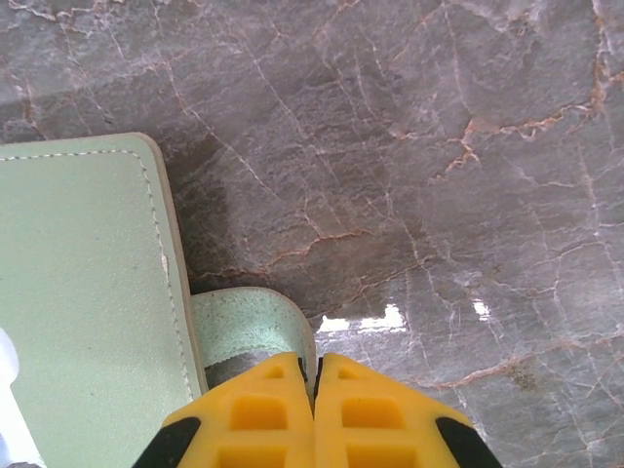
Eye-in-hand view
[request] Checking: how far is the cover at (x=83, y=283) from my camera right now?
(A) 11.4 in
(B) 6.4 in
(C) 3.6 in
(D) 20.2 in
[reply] C
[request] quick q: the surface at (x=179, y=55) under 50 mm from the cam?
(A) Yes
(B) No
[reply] B
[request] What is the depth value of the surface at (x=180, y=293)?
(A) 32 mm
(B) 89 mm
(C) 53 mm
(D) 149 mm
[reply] B
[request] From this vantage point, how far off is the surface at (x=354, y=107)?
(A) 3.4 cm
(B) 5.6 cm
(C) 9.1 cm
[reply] C
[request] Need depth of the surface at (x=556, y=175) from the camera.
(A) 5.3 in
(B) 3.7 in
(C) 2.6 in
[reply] B
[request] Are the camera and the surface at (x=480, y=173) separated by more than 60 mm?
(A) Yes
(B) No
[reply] A
